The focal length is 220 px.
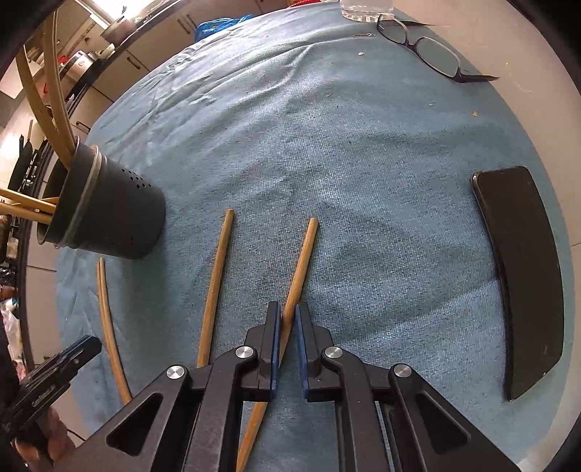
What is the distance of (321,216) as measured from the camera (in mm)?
133

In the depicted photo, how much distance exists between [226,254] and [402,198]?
12.0 centimetres

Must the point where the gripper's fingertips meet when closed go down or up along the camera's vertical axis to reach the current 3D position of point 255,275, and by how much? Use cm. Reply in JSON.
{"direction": "up", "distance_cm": 2.1}

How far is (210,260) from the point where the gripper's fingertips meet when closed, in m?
0.065

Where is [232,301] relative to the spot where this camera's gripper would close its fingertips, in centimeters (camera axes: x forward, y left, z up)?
(1.0, 3.6, 0.3)

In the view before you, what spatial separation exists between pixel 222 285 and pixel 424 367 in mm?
139

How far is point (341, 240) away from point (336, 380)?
0.263 ft

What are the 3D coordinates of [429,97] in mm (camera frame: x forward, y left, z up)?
(125, -120, 129)

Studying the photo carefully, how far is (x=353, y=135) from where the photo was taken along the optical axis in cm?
13.7

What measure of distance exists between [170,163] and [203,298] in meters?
0.134

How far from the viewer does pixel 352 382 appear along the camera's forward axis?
62mm

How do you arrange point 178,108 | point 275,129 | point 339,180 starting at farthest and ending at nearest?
point 178,108 → point 275,129 → point 339,180

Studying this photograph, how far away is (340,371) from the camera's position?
0.228 ft

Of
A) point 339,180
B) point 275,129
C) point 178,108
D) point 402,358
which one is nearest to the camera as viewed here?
point 402,358

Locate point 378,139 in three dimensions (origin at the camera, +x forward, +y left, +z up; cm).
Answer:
(13.2, -6.4, 7.7)

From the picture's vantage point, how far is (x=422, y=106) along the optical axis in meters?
0.126

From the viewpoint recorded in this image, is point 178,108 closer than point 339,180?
No

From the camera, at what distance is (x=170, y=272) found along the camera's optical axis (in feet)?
0.520

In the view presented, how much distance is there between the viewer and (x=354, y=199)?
13.0 centimetres

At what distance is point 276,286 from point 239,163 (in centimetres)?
9.6

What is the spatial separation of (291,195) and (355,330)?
0.301 feet

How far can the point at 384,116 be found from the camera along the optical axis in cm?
13.3

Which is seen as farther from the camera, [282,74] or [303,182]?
[282,74]

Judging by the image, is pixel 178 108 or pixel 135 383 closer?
pixel 135 383

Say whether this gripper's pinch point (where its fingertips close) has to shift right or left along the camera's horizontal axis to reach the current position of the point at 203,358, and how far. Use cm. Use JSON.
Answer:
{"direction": "left", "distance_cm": 5.8}

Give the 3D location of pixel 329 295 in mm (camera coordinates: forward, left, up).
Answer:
(124, -24, -25)

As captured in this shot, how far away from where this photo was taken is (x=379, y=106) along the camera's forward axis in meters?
0.136
